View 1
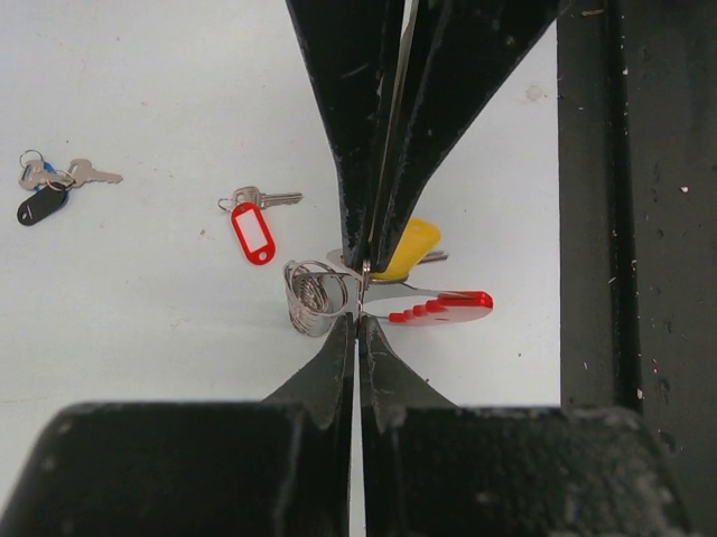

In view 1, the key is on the left.
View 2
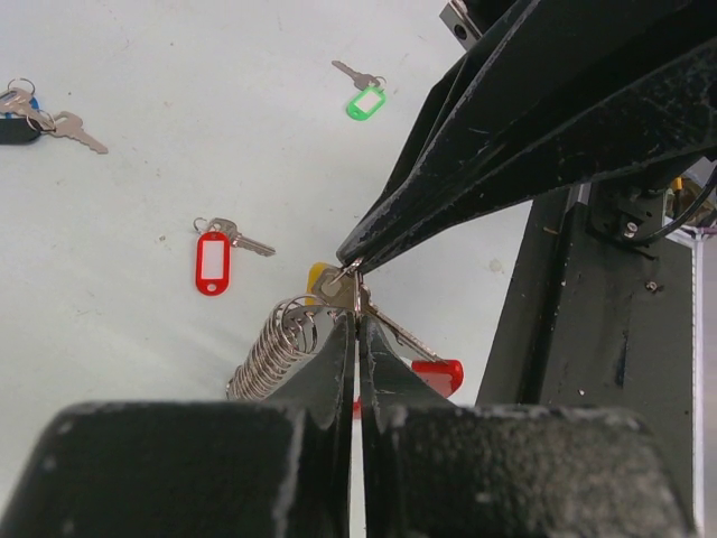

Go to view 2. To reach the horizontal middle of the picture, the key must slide right.
